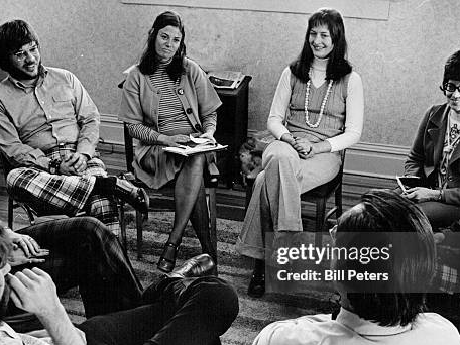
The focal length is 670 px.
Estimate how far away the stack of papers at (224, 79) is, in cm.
311.7
